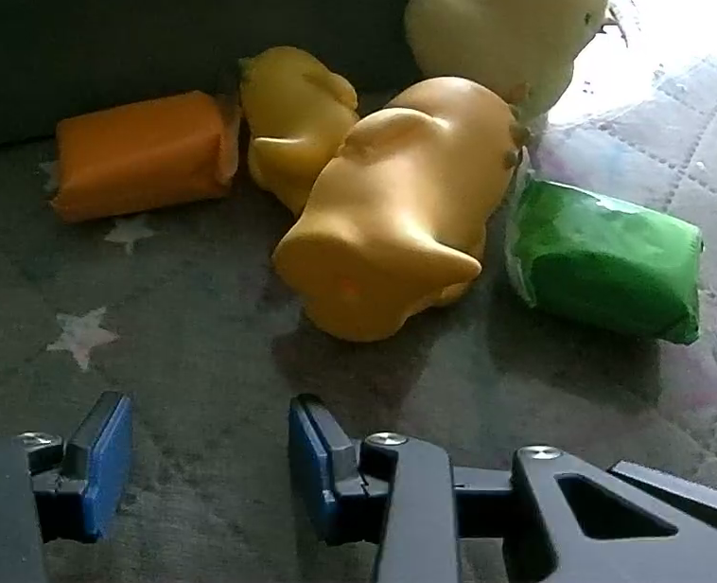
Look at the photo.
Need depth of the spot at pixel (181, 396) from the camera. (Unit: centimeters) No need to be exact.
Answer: 18
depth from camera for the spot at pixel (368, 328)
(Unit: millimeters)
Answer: 187
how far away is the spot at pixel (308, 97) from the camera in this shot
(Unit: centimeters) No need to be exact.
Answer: 22
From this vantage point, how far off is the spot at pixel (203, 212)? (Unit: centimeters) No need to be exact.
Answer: 23
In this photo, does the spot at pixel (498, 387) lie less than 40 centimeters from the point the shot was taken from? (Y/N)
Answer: Y.
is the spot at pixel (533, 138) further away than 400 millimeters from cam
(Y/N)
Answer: N.
